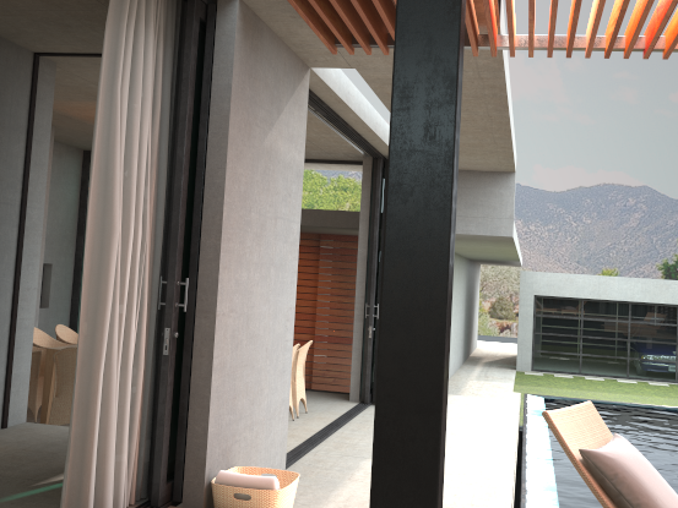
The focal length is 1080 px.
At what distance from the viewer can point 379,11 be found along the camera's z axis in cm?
571

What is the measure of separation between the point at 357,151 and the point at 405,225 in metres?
12.1

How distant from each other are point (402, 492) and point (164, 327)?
13.9 feet

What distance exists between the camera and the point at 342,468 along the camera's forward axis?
9.62m

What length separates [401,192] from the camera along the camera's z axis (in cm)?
204

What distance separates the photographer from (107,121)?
5.58 m

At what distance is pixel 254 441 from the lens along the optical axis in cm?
734

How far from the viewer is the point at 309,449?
33.9 feet

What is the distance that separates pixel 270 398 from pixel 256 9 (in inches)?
109

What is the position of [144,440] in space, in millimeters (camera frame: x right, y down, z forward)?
(-1110, 1054, 6205)

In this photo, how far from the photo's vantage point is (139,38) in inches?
228

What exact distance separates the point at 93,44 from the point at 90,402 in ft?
11.1

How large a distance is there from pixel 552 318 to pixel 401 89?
97.2 ft

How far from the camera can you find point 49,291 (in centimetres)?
1518

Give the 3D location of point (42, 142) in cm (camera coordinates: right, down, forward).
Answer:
(-241, -90, 864)

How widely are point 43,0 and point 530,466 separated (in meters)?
6.41

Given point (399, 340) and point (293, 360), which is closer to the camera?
point (399, 340)

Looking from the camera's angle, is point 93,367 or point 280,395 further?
point 280,395

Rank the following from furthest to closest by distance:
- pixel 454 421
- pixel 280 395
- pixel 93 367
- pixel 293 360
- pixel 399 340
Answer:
pixel 454 421, pixel 293 360, pixel 280 395, pixel 93 367, pixel 399 340

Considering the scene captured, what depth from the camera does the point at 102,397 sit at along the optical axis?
563 centimetres

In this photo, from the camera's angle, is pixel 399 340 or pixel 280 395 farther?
pixel 280 395

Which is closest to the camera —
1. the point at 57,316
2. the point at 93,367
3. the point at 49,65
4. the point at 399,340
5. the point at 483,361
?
the point at 399,340

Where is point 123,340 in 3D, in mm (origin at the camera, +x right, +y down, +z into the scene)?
(-1168, 470, 5854)
